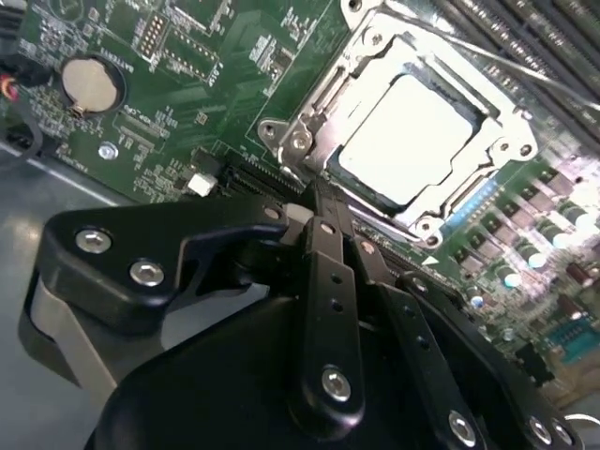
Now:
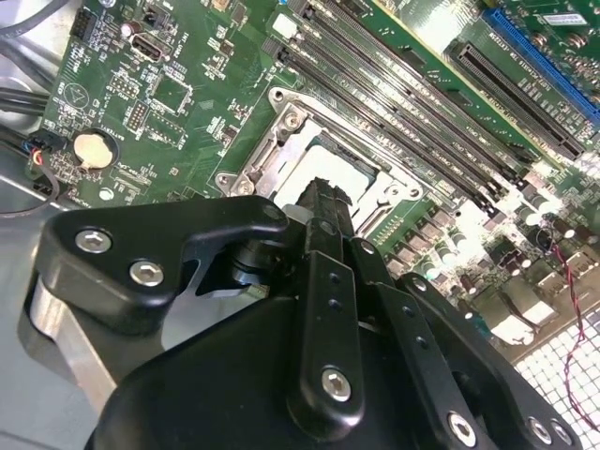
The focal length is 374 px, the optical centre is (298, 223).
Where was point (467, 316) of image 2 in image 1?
[574, 316]
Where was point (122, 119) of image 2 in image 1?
[130, 39]
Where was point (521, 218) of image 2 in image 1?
out of view
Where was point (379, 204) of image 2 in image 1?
[479, 165]
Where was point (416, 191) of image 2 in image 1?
[528, 148]
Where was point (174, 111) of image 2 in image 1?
[205, 27]
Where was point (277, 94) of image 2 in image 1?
[353, 2]
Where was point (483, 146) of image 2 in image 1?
out of view
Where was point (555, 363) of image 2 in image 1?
out of view
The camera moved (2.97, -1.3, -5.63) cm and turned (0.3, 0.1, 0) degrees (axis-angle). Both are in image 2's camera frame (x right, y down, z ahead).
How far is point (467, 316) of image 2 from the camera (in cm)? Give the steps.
In image 1: (574, 316)
Lens distortion: small
Corrected for the turn = (574, 316) rotated by (-0.3, -0.1, 0) degrees = (573, 318)
Disparity in x = 573 - 467 = 106 px
Pixels from centre = 573 - 298 = 275 px
Depth = (focal length × move right - pixels from centre × move ahead) / disparity = (374 × 2.97 - 275 × (-5.63)) / 106 = (1110.78 - (-1548.25)) / 106 = 2659.03 / 106 = 25.1 cm
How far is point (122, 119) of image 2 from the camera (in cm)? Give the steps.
In image 1: (130, 39)
Lens distortion: small
Corrected for the turn = (130, 39) rotated by (-0.3, -0.1, 0) degrees = (130, 41)
Disparity in y = 41 - 119 = -78 px
Pixels from centre = 41 - 223 = -182 px
Depth = (focal length × move down - pixels from centre × move ahead) / disparity = (374 × (-1.3) - (-182) × (-5.63)) / (-78) = (-486.2 - 1024.66) / (-78) = -1510.86 / (-78) = 19.4 cm
